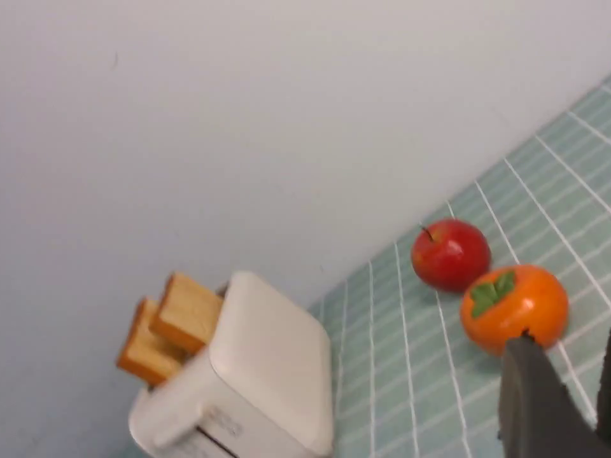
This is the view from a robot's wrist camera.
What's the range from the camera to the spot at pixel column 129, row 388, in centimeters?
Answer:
102.7 cm
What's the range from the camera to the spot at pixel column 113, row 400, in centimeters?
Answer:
104.2 cm
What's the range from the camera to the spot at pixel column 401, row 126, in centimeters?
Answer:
78.7 cm
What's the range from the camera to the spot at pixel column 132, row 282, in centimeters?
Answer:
92.4 cm
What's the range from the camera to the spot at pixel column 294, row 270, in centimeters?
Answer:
90.3 cm
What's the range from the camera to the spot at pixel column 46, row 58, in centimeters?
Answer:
77.8 cm
